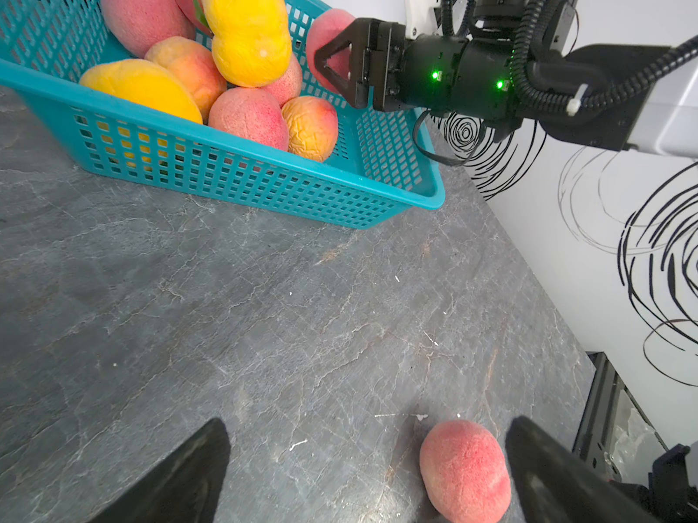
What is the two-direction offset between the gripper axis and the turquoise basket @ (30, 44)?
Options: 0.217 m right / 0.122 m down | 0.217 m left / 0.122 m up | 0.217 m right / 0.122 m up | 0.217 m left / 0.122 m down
0.217 m left / 0.122 m up

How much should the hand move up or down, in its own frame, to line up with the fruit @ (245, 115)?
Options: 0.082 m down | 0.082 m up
0.082 m up

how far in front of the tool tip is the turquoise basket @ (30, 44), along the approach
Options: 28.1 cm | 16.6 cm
16.6 cm

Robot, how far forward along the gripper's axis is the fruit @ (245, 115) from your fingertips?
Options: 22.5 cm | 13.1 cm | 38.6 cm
22.5 cm

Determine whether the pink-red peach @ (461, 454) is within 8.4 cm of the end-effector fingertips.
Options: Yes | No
No

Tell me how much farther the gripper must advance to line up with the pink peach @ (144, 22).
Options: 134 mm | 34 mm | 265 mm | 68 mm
265 mm

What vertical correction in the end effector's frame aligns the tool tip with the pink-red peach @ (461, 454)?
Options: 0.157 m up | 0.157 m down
0.157 m down

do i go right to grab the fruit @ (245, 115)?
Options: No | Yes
No

